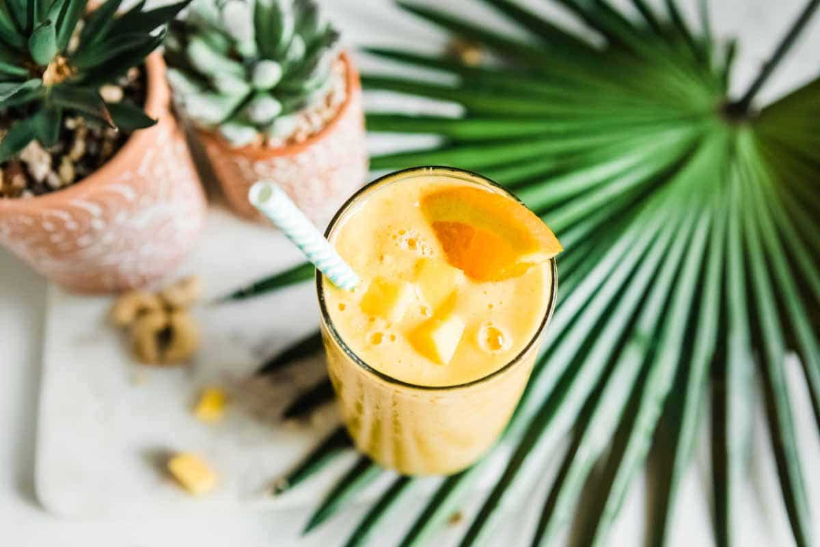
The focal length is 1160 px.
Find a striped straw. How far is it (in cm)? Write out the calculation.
Pixel: (302, 233)
Edges: (254, 184), (353, 286)
Size in the image = √((353 - 254)² + (286 - 184)²) = 142 px
Actual size ≈ 4.6 cm
Distance from the camera = focal length · actual size / size in the image = 1160 · 4.6 / 142 = 37.6 cm
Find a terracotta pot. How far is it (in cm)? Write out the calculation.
Pixel: (300, 161)
Edges: (221, 186), (364, 142)
Size in the image = √((364 - 221)² + (186 - 142)²) = 150 px
Actual size ≈ 6.5 cm
Distance from the camera = focal length · actual size / size in the image = 1160 · 6.5 / 150 = 50.3 cm
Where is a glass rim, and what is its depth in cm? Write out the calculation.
Pixel: (378, 372)
Edges: (355, 192), (497, 374)
Size in the image = √((497 - 355)² + (374 - 192)²) = 231 px
Actual size ≈ 8.2 cm
Distance from the camera = focal length · actual size / size in the image = 1160 · 8.2 / 231 = 41.2 cm
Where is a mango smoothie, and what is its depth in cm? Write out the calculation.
Pixel: (435, 315)
Edges: (413, 472), (455, 169)
Size in the image = √((455 - 413)² + (472 - 169)²) = 306 px
Actual size ≈ 11.3 cm
Distance from the camera = focal length · actual size / size in the image = 1160 · 11.3 / 306 = 42.8 cm
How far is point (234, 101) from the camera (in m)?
0.482
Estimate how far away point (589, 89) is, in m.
0.567
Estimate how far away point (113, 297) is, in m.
0.555
